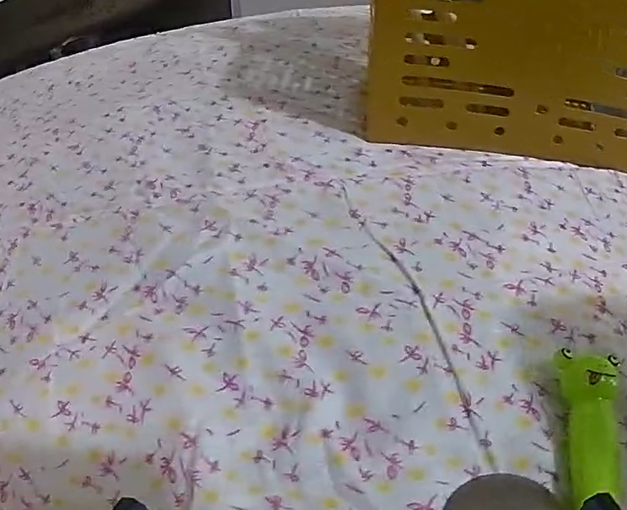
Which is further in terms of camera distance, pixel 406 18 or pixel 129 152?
pixel 129 152

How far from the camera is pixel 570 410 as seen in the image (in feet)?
0.437

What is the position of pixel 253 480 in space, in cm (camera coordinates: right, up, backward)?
(-1.7, -5.8, -12.8)

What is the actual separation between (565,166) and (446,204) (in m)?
0.077

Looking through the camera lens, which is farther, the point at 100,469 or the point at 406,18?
the point at 406,18

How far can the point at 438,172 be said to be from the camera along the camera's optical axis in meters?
0.219

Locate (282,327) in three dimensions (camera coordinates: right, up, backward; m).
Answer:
(-0.010, -0.022, -0.162)

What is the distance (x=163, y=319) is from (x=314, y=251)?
0.057 meters

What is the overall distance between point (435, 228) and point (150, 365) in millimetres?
113

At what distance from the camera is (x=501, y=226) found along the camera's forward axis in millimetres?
195

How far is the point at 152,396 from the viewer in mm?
146

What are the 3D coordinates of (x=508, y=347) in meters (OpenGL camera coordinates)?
(0.062, -0.028, -0.155)

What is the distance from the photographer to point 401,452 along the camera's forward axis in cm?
13.2

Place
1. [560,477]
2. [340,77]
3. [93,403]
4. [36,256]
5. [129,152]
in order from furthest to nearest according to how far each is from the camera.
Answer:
[340,77], [129,152], [36,256], [93,403], [560,477]

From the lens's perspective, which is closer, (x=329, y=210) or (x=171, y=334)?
(x=171, y=334)

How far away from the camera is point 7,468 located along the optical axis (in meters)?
0.129

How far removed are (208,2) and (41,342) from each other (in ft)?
3.038

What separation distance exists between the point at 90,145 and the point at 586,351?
0.776ft

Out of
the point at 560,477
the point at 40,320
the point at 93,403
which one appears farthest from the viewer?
the point at 40,320

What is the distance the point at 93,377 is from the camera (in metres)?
0.151

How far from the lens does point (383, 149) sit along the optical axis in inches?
9.18

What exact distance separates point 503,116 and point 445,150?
32mm

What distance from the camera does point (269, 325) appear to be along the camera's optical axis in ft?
0.534
